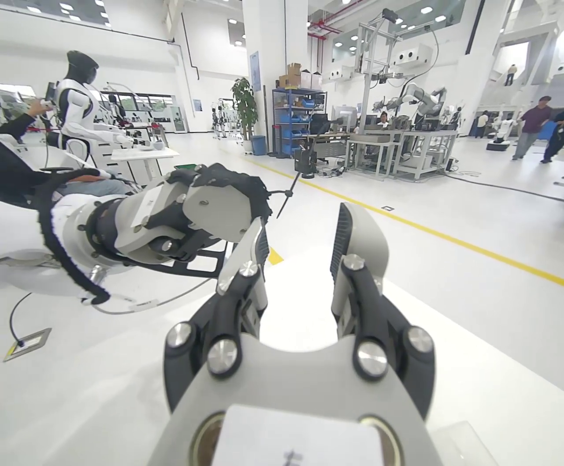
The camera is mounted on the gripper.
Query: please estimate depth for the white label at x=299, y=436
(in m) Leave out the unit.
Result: 0.04
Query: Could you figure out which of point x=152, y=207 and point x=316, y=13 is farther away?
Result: point x=316, y=13
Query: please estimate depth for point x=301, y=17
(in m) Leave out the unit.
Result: 4.23
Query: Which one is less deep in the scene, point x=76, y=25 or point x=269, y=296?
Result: point x=269, y=296
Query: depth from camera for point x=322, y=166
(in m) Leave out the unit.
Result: 4.19
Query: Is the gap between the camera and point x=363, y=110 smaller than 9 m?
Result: Yes.
